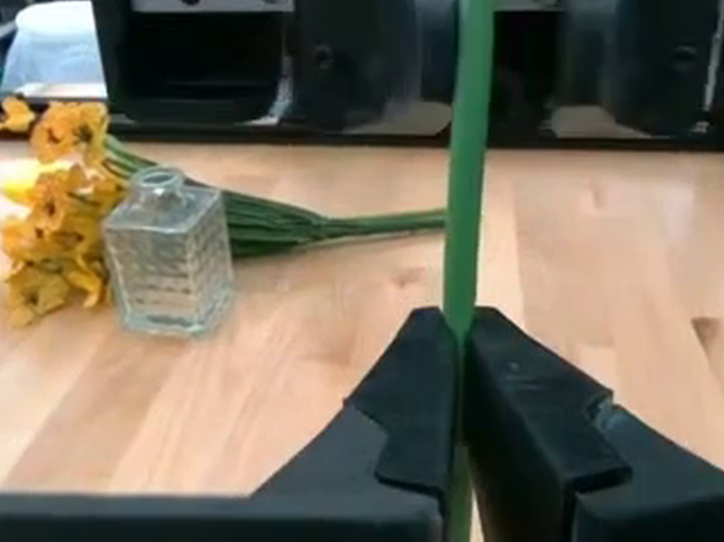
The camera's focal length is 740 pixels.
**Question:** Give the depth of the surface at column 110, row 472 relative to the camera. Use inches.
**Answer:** 13

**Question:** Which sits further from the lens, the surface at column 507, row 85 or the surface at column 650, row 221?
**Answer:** surface at column 650, row 221

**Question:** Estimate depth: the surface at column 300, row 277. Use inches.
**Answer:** 19

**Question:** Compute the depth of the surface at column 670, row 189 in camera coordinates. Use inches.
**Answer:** 22

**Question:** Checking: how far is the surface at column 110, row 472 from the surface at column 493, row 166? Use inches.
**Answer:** 16

